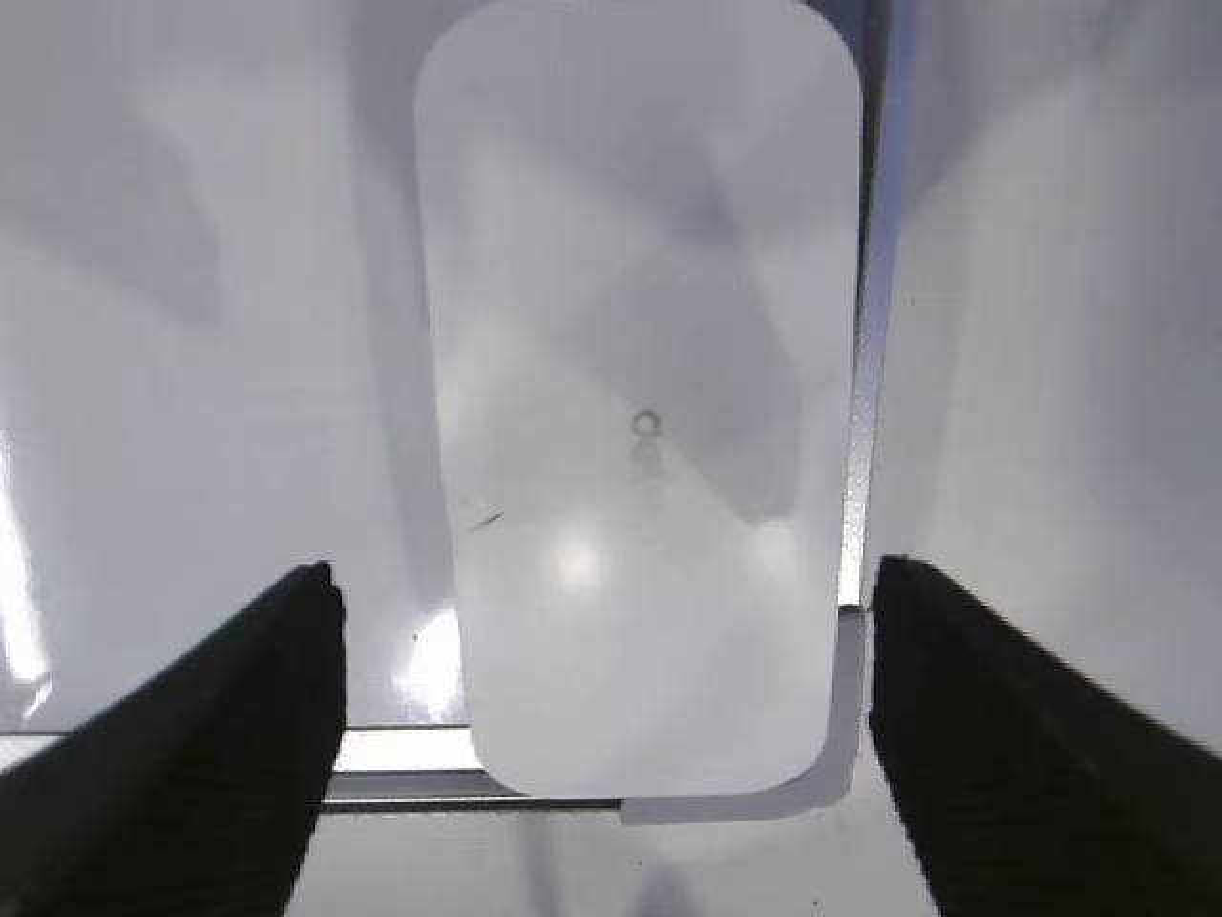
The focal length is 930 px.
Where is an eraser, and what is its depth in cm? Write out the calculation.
Location: (640, 392)
Edges: (438, 399), (846, 399)
Size in the image = 846 - 438 = 408 px
True size ≈ 6.0 cm
Depth = focal length × true size / size in the image = 930 × 6.0 / 408 = 13.7 cm
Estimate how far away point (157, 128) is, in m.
0.155
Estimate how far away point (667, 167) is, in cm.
12.9
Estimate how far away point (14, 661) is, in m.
0.185
